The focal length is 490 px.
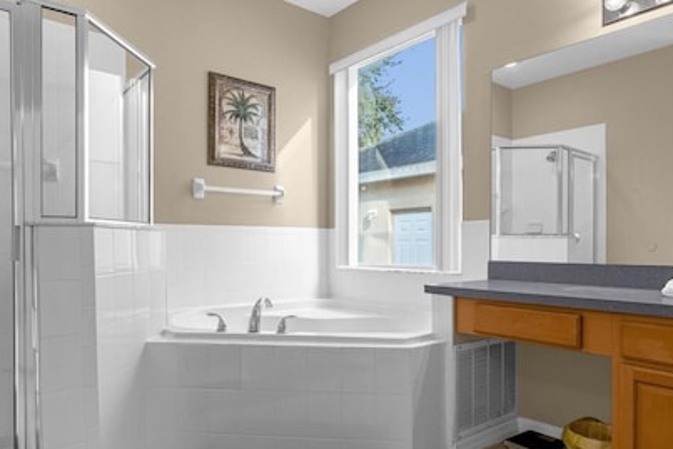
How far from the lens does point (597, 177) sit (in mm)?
2194

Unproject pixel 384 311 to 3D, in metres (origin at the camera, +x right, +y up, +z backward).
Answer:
(0.31, -0.56, -3.15)

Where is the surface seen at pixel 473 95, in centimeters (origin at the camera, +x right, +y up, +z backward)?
(74, 69, -270)

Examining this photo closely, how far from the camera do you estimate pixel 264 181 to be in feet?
10.9

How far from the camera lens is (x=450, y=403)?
2.25 metres

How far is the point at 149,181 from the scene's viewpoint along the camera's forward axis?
2730mm

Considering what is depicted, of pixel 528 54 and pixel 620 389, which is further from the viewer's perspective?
pixel 528 54

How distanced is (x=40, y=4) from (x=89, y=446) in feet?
5.72

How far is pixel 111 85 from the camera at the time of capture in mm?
2432

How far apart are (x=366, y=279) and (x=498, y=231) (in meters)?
1.05

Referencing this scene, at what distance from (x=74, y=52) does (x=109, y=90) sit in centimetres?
33

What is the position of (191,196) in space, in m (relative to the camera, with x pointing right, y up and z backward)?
(-0.89, 0.17, -3.03)

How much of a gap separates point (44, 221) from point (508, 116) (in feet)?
7.12

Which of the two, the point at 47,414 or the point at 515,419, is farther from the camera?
the point at 515,419

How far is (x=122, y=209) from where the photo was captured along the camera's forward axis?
8.05 feet

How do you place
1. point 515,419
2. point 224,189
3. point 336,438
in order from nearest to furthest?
point 336,438, point 515,419, point 224,189

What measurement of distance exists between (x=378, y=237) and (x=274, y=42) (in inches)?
59.8

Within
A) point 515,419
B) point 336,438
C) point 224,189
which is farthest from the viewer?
point 224,189

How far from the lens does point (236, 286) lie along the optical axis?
10.4ft

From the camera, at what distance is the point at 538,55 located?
241 centimetres

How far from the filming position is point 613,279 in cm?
211

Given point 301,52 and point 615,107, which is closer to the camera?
point 615,107

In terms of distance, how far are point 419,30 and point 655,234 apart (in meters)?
1.75
